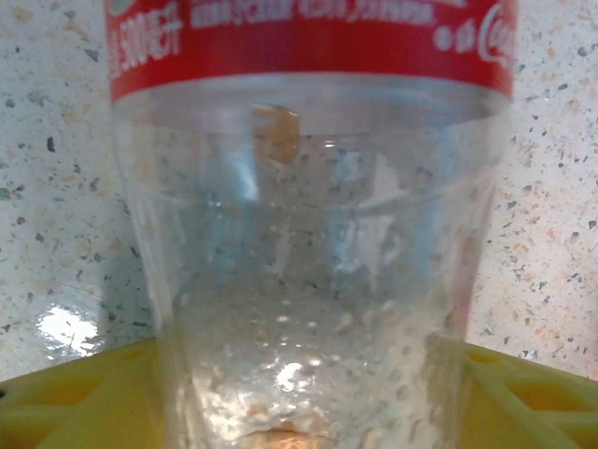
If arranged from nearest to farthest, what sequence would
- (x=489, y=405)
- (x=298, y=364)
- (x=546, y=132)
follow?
1. (x=489, y=405)
2. (x=298, y=364)
3. (x=546, y=132)

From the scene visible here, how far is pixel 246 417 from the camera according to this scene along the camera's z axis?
8.1 cm

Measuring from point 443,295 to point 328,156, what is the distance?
52 mm

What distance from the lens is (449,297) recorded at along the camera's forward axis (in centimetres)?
10.6

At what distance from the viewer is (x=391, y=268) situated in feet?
0.32

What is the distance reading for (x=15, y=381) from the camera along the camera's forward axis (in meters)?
0.07

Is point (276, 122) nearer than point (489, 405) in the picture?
No

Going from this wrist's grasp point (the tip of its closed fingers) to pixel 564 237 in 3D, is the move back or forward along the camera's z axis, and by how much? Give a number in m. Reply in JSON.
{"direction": "forward", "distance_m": 0.020}

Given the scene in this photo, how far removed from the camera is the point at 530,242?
0.365ft

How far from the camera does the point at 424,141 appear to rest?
9.8cm

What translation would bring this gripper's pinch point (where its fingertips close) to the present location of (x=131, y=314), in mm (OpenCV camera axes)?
(-44, -11, 0)

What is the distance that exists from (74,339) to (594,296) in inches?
6.17

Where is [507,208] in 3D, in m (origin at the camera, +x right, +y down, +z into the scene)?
(0.063, -0.005, 0.108)

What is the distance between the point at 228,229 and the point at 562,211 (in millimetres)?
102

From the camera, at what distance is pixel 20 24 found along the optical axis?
0.08 m

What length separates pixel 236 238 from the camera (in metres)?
0.09

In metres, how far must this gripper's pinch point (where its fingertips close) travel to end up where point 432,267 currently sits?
0.04

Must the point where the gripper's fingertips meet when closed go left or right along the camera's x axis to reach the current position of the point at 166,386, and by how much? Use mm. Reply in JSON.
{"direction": "left", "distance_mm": 31}

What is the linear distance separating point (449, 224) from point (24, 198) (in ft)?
0.36

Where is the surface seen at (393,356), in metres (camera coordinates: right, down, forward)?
(0.023, 0.032, 0.088)

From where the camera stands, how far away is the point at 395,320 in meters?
0.09

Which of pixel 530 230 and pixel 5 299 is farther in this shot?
pixel 530 230

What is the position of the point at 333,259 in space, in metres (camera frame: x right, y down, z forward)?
(0.009, 0.009, 0.093)

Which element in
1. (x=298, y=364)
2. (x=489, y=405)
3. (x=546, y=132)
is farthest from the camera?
(x=546, y=132)

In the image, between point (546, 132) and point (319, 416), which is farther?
point (546, 132)

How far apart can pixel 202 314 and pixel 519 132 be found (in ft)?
0.34

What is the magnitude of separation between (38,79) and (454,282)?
11.9 centimetres
